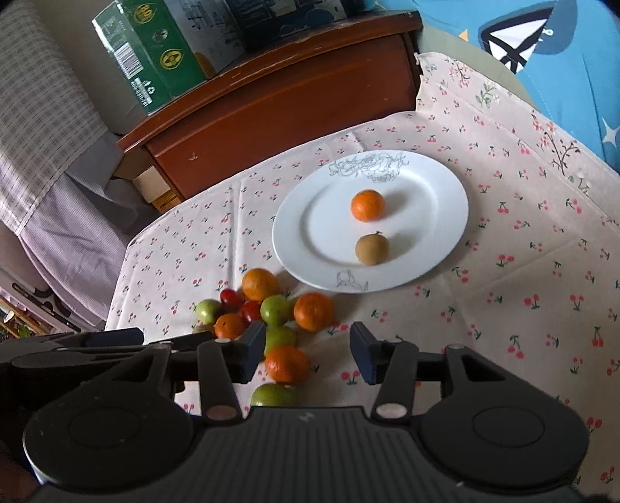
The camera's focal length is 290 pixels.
(1) Width across the tangerine seen at (313, 311), please. Answer in meters.
Solution: approx. 0.032m
(2) Which is closer: the white plate, the orange seen at (287, 365)?
Solution: the orange
(3) Work out which of the tangerine seen at (313, 311) and the green fruit seen at (267, 395) is closer to the camera.
Solution: the green fruit
(4) I'm wondering how far the green fruit seen at (267, 395) is from the white plate seen at (315, 235). Answer in meters.
Solution: approx. 0.172m
